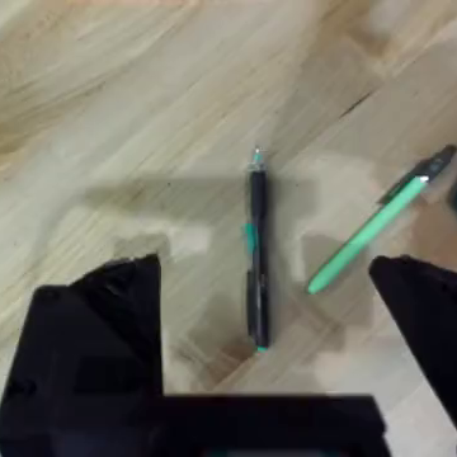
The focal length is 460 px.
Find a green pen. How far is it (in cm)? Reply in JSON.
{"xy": [408, 189], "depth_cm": 33.0}
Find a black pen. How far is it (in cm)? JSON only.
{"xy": [258, 177], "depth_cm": 33.8}
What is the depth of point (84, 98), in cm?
35.9
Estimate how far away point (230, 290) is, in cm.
34.3
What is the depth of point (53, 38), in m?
0.363
